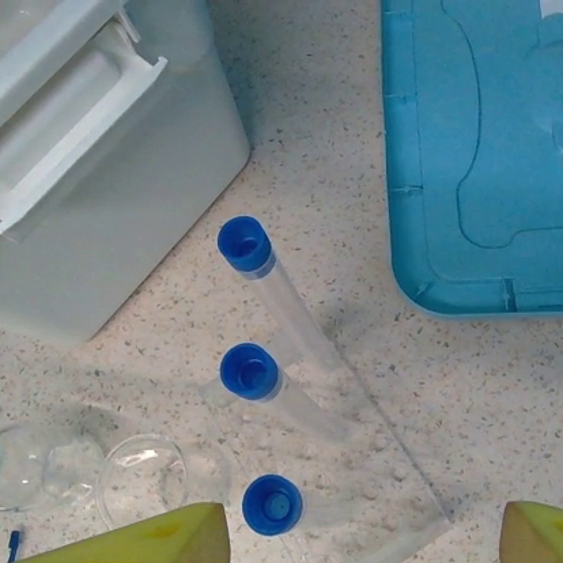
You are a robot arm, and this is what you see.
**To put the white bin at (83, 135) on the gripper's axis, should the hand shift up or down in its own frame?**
up

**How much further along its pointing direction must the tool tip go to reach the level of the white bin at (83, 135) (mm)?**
~164 mm

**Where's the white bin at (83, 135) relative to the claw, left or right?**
left

